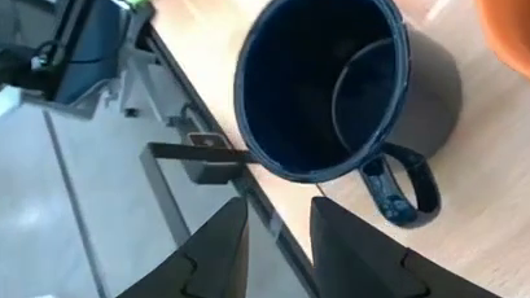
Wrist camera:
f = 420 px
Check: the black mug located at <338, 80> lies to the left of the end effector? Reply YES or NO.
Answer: NO.
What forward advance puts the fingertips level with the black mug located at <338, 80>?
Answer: 180 mm.
